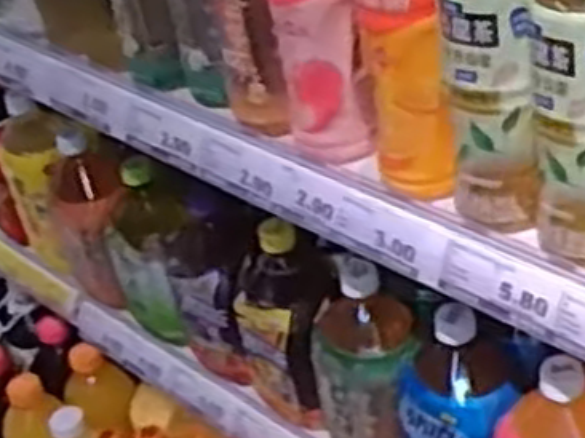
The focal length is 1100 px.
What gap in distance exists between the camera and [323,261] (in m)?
0.922

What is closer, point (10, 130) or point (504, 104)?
point (504, 104)

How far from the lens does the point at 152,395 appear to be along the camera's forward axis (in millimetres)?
1339

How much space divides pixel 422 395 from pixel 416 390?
0.013 metres

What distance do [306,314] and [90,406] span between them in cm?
49.9

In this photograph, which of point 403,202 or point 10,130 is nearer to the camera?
point 403,202

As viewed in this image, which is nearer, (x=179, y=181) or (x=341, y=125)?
(x=341, y=125)

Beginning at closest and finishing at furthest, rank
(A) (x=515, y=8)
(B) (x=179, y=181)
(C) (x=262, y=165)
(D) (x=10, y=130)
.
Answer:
(A) (x=515, y=8) → (C) (x=262, y=165) → (B) (x=179, y=181) → (D) (x=10, y=130)

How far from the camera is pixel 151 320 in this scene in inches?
44.75

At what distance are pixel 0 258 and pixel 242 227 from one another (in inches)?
18.46

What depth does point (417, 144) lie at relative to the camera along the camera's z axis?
27.31 inches

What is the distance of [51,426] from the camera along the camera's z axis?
4.303ft

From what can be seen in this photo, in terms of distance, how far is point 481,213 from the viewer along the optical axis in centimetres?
67.6

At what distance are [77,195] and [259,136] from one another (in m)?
0.381

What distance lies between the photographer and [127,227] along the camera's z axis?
107.1 centimetres

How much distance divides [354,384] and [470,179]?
260 mm

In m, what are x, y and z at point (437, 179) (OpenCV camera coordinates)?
(0.093, -0.025, 0.700)

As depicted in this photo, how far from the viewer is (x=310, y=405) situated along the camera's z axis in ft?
3.188

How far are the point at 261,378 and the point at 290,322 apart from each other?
3.15 inches

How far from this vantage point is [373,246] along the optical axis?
74.1 centimetres

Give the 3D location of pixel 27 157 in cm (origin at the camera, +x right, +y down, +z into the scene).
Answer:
(-27.1, -6.4, 116.4)

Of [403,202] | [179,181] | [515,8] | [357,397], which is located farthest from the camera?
[179,181]

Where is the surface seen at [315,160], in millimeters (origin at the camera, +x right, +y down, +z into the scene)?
(16, -41, 766)
